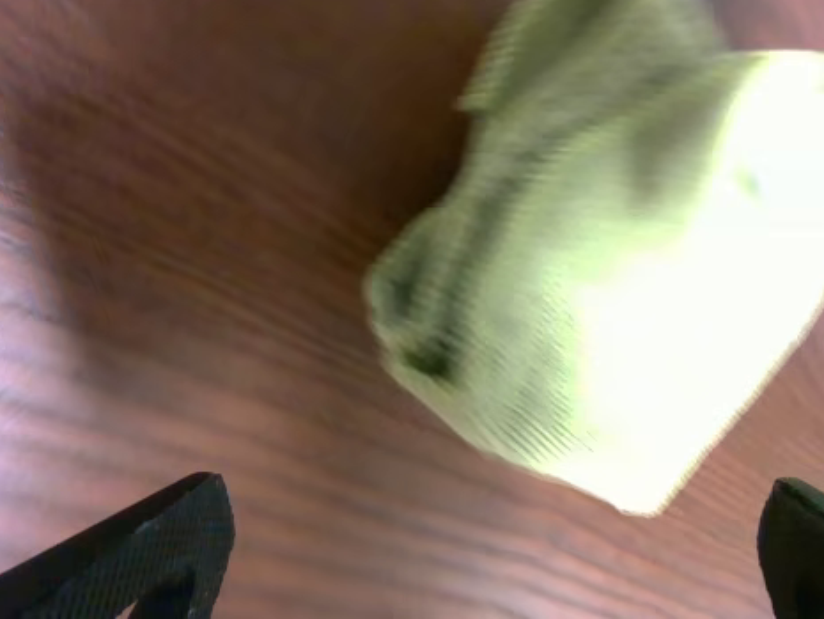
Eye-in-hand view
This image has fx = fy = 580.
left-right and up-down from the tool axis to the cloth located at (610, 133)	Right 29 millimeters, up 48 millimeters.
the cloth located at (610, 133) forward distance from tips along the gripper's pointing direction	66 millimeters.
